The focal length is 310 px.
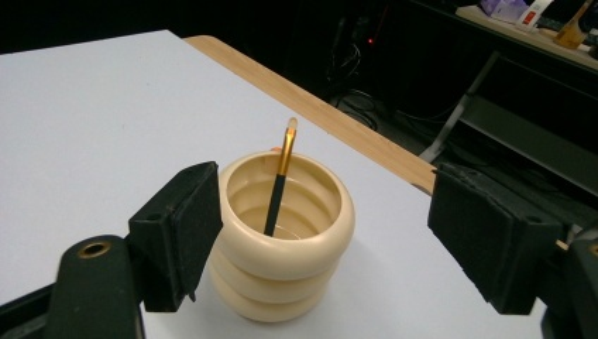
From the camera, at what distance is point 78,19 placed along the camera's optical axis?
1.005 meters

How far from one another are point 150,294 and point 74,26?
50.21 inches

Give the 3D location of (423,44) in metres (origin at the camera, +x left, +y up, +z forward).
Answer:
(-0.642, 0.638, 1.562)

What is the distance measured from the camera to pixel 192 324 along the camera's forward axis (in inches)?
8.98

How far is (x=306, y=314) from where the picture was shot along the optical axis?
0.249 m

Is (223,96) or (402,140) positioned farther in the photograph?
(402,140)

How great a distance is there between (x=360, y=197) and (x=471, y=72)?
1.693 m

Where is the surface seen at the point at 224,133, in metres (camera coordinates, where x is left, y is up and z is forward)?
(0.096, 0.047, 0.402)

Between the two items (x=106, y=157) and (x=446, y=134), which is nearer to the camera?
(x=106, y=157)

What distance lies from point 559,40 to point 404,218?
987mm

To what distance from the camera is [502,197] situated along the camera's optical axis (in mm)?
76

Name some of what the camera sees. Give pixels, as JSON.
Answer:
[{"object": "cream ribbed holder", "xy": [282, 239]}, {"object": "makeup brush", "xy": [279, 185]}]

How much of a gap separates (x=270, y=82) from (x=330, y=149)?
21.7cm

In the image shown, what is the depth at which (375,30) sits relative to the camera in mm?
1888

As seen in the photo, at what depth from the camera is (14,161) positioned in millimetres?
307

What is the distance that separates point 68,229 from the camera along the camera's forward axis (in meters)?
0.266

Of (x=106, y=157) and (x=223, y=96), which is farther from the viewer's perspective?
(x=223, y=96)

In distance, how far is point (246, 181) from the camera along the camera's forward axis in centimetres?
24.3
